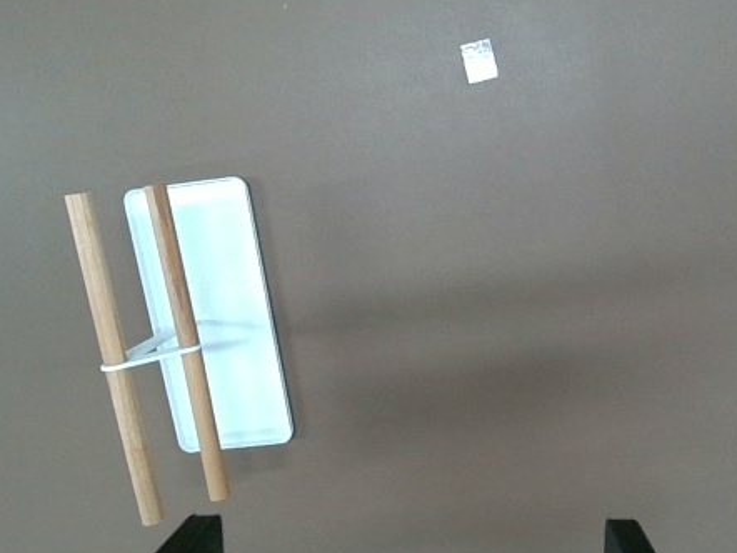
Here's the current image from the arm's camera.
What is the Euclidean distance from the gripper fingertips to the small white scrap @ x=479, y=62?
approx 17.3 in
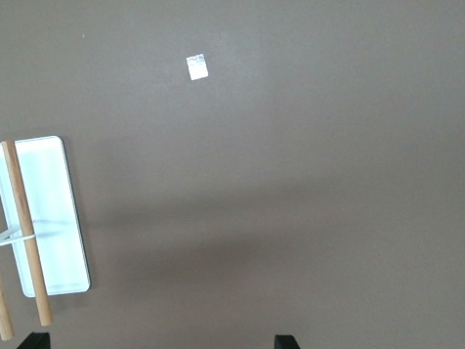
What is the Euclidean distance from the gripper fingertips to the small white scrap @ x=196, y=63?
approx 17.4 in
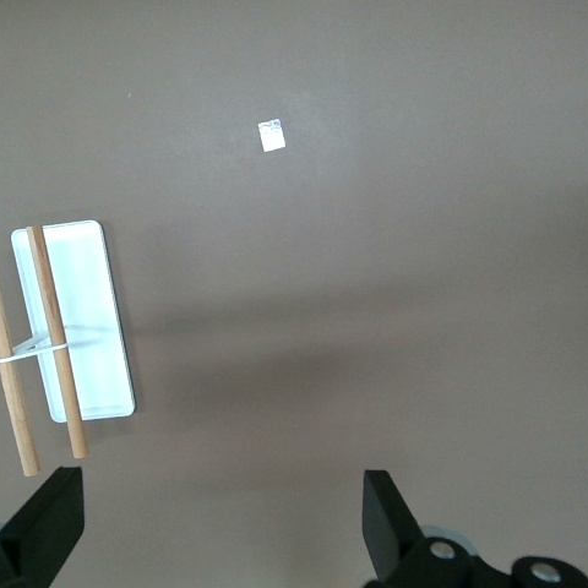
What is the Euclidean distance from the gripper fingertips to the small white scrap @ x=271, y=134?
approx 17.3 in
